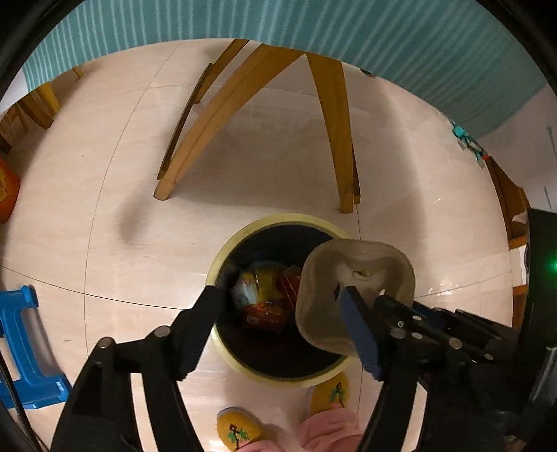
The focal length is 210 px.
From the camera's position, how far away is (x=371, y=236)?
58.7cm

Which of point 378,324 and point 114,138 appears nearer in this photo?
point 378,324

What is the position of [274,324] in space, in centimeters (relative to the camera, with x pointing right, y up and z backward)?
(-0.6, -19.3, -44.0)

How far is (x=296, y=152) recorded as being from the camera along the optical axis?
61.2 centimetres

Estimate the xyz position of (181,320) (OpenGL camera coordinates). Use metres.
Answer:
(-0.042, -0.037, -0.082)

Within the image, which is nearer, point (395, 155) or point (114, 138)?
point (114, 138)

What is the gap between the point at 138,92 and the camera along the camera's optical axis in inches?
22.37

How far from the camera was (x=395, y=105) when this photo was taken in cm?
83.6

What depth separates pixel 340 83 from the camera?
0.653 ft

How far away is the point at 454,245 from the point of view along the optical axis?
26.50 inches

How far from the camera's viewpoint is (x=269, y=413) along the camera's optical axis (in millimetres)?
408

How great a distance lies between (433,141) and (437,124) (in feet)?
0.846

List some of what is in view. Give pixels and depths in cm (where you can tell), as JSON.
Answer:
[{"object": "tray", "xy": [355, 275]}, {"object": "round yellow bin", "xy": [244, 365], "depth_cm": 22.4}, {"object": "floor", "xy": [104, 208], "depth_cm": 45.4}]

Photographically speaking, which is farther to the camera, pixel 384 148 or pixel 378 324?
pixel 384 148

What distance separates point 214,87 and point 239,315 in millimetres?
758

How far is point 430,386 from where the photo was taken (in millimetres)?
53

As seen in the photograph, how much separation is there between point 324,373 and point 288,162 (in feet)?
1.755

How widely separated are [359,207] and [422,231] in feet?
0.928
